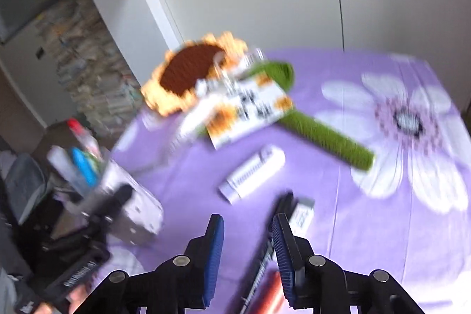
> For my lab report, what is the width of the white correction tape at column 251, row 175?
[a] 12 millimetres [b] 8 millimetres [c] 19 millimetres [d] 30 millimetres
[d]
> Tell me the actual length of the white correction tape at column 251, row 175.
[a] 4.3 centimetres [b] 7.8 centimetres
[b]
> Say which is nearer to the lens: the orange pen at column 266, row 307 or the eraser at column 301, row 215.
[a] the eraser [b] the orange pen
[b]
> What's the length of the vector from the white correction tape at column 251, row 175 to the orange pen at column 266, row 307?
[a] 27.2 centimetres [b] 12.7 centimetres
[b]
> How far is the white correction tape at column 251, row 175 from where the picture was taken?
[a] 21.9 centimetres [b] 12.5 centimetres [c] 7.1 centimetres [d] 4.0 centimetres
[a]
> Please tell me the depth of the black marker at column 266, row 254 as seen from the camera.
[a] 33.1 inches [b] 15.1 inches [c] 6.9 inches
[c]
